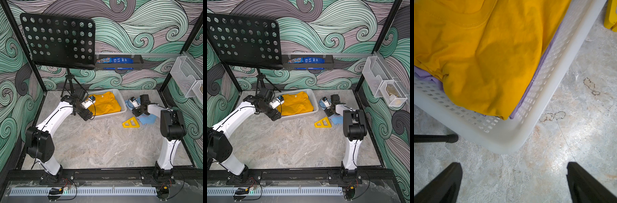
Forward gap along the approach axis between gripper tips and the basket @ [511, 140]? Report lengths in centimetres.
5.2 centimeters more.
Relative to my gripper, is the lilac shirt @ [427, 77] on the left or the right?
Confirmed: left.
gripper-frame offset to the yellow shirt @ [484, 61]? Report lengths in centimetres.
4.7 centimeters left, 6.0 centimeters up and 12.9 centimeters forward in the gripper frame.
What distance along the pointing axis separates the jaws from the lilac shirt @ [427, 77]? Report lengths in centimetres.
About 12.6 centimeters along the axis.
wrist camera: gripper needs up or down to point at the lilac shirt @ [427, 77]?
Up, in the image.
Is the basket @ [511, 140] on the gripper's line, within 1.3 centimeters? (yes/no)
no
